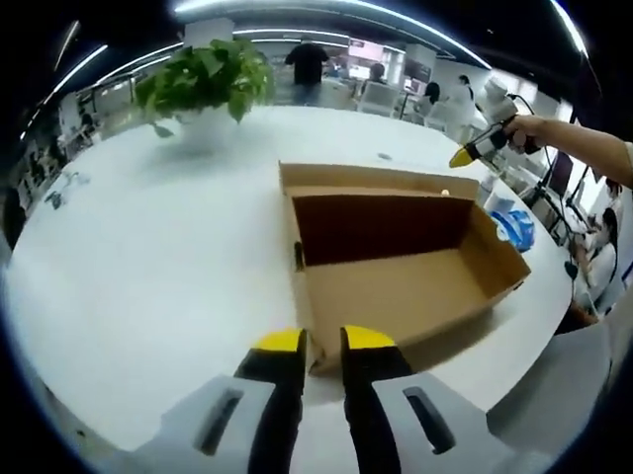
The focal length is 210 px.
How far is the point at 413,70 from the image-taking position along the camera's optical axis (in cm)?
255.9

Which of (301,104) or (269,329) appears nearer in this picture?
(269,329)

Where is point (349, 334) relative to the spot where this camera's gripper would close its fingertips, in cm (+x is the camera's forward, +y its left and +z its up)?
(-2.9, -1.5, 0.1)

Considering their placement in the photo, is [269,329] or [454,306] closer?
[269,329]

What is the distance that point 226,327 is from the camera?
185 mm

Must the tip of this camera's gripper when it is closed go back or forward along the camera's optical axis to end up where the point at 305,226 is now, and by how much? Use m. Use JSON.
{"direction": "forward", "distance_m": 0.103}

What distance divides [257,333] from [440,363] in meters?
0.207

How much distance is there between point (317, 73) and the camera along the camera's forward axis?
2.096 meters

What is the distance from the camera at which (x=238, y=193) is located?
341mm

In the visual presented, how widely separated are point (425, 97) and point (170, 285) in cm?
363.2

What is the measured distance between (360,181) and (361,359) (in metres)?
0.344

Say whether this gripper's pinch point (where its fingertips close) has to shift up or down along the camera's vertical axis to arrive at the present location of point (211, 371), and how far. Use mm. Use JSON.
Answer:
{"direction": "down", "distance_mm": 82}

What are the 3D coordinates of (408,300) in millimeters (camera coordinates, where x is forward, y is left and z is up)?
(234, -104, -80)

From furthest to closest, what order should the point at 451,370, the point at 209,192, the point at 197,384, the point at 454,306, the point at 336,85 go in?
the point at 336,85, the point at 209,192, the point at 454,306, the point at 451,370, the point at 197,384

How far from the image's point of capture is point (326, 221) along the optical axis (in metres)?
0.232

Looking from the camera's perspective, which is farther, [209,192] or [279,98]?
[279,98]

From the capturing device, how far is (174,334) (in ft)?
0.537

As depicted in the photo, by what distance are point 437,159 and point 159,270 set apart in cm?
80.9

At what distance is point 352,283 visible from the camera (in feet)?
0.800

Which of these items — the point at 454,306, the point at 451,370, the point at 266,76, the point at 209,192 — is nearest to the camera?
the point at 451,370

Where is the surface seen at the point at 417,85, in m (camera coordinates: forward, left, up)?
(2.764, -1.685, 2.707)

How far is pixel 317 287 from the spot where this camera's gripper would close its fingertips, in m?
0.111

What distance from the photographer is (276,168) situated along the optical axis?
413mm

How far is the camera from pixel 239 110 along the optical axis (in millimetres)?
337

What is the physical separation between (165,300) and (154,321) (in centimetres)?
3.1

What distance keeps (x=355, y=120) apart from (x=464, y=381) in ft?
3.010

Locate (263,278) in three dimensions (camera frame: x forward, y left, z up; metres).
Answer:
(0.234, 0.071, -0.051)
